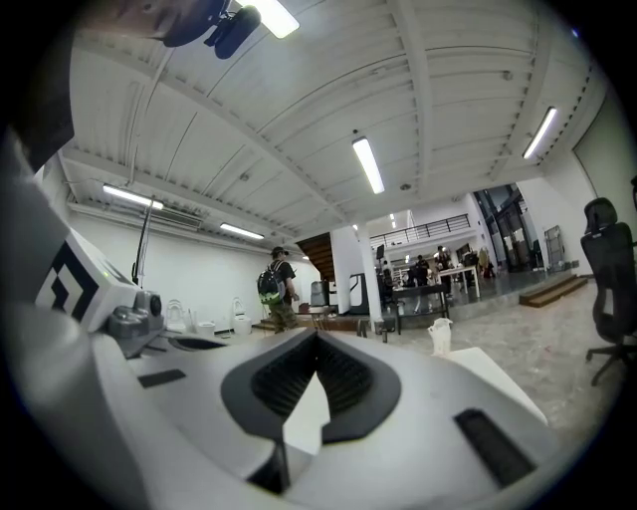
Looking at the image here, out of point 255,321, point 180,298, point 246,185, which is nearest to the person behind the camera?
point 246,185

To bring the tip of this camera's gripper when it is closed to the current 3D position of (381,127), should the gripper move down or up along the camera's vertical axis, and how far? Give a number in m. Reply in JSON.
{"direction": "up", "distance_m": 1.665}

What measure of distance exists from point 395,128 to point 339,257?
320.3 cm

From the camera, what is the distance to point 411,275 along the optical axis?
5570mm

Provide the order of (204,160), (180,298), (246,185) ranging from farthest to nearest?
1. (180,298)
2. (246,185)
3. (204,160)

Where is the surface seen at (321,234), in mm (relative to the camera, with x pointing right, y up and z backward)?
(152, 597, -4725)

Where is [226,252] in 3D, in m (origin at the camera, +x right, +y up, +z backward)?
(-2.782, 0.025, -4.186)

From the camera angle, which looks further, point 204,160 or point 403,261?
point 403,261

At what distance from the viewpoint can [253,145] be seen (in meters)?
1.470

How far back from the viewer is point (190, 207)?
102.72 inches

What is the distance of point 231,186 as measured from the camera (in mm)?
2322

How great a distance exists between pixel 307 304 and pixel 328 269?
3147mm

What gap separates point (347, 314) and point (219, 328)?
3.535 metres

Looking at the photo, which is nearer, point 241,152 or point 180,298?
point 241,152

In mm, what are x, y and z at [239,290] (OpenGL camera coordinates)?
(-2408, -1147, -4266)

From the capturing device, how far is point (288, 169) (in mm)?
1957

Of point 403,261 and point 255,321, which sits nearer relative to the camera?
point 255,321

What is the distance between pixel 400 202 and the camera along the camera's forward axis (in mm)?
3118

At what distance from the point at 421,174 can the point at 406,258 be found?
21.211 ft

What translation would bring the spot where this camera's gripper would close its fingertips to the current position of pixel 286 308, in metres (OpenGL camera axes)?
(-0.415, -0.695, -1.839)

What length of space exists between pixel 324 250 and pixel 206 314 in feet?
13.377

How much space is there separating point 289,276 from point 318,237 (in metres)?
2.980

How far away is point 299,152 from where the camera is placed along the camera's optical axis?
73.62 inches

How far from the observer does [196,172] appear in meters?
1.815

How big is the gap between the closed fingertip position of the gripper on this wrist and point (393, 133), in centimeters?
244.8

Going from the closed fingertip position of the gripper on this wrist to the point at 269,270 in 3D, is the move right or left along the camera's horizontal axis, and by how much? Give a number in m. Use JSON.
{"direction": "left", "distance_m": 0.645}

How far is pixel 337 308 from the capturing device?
13.799 feet
